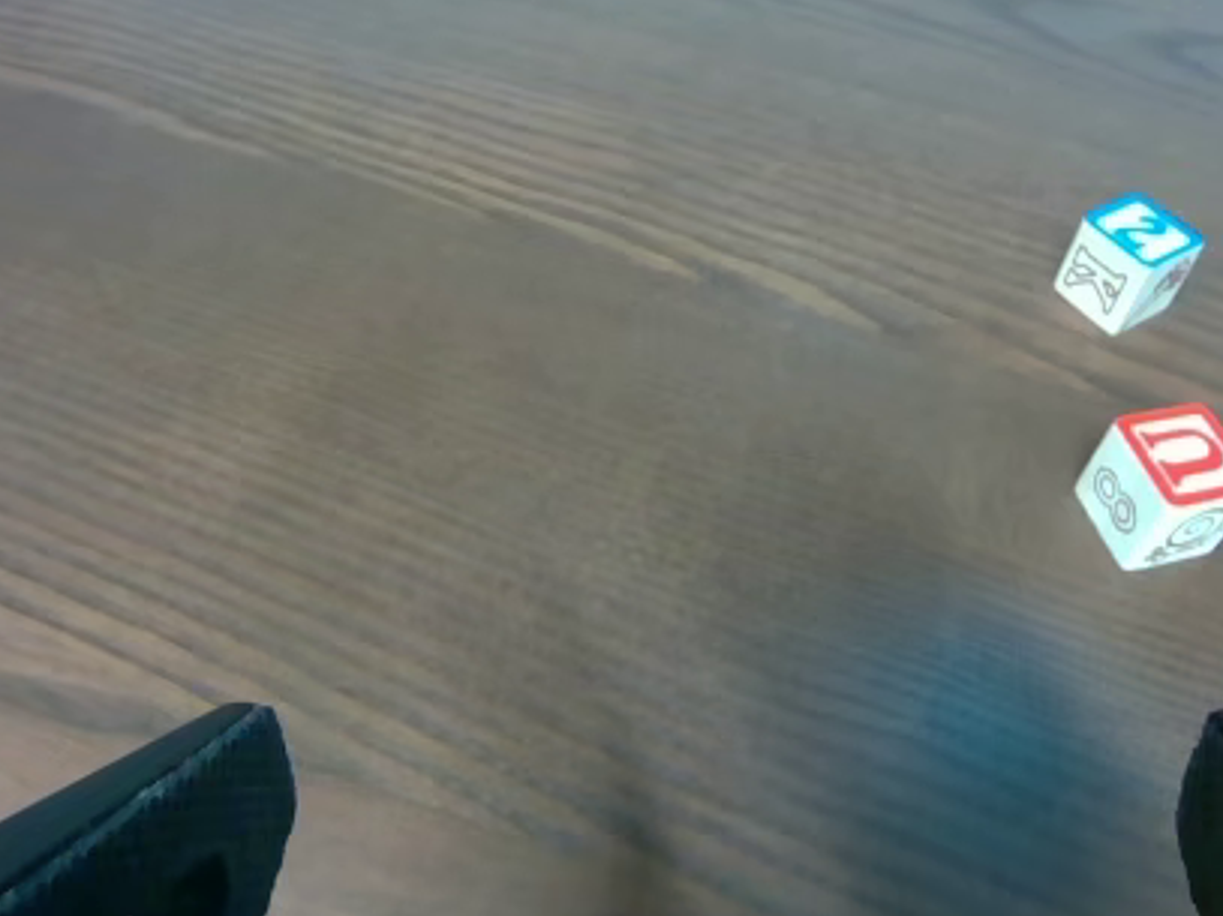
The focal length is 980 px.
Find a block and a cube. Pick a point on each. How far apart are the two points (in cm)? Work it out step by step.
Block: pixel (1137, 247), depth ≈ 30.7 cm
Cube: pixel (1173, 485), depth ≈ 24.5 cm
Gap across the image ≈ 7.3 cm
Depth gap = 30.7 - 24.5 = 6.2 cm
Distance = √(gap across the image² + depth gap²) = √(7.3² + 6.2²) = 9.6 cm
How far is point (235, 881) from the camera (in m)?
0.087
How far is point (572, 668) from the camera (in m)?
0.230
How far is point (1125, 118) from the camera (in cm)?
41.6
